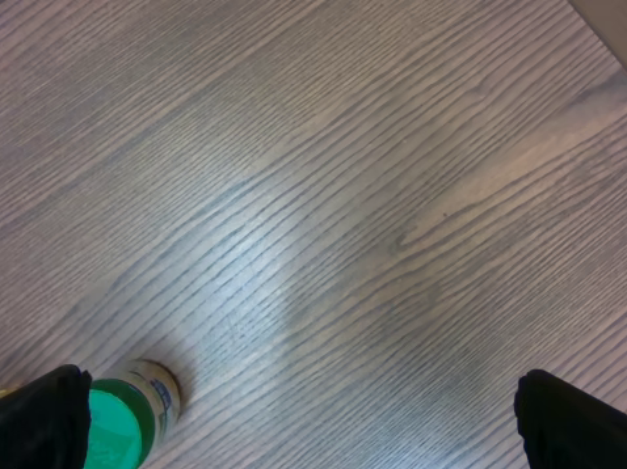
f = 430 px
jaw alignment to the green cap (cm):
left by 12.0, down by 14.4
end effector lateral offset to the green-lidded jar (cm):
left by 11.6
